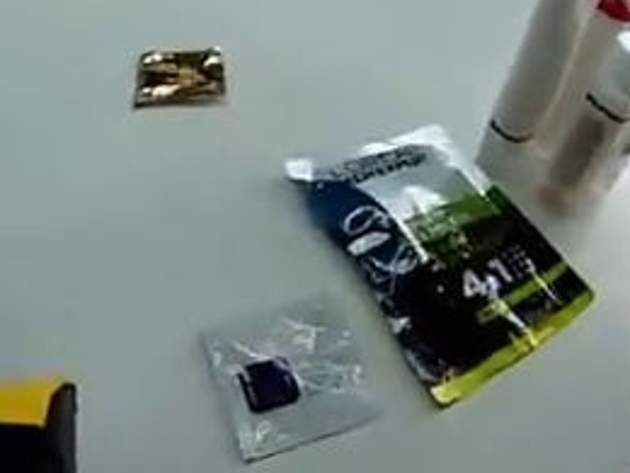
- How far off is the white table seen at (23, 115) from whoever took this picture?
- 30.1 cm
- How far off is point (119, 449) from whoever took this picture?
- 18.8 cm
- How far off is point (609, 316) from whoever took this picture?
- 25.8 cm
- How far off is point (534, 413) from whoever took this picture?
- 21.8 cm
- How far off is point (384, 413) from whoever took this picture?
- 21.4 cm
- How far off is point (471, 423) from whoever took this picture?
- 21.4 cm
